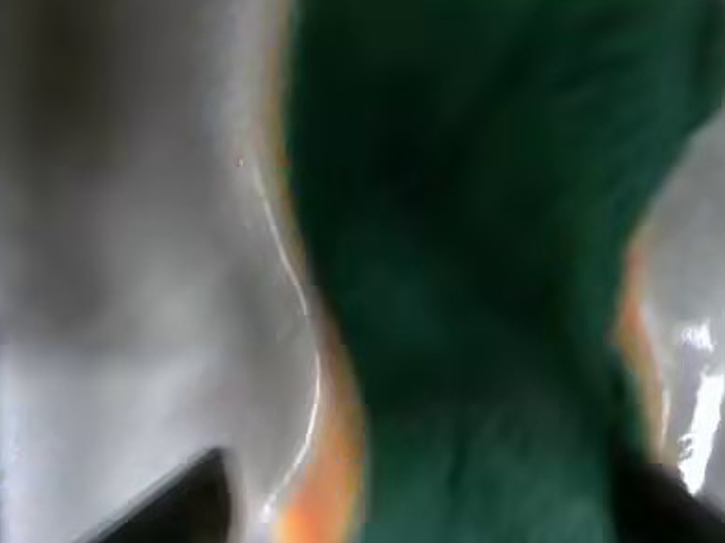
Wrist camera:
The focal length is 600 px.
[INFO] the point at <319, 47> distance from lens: 9.7 cm.
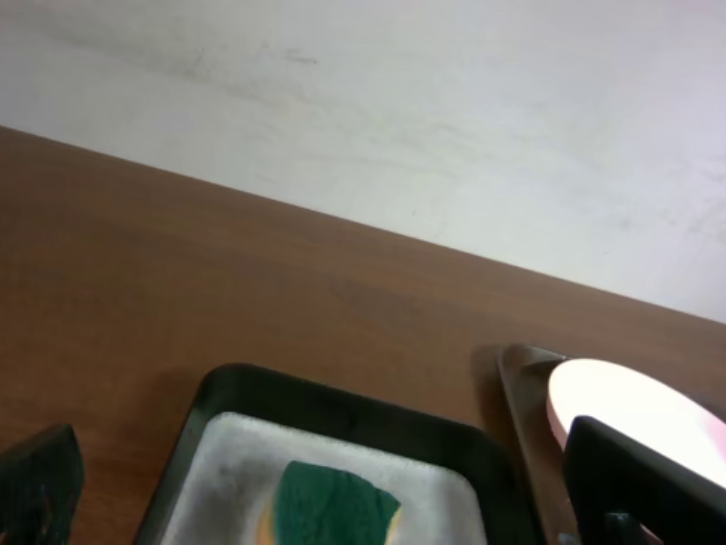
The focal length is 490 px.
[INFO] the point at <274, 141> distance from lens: 58.0 cm.
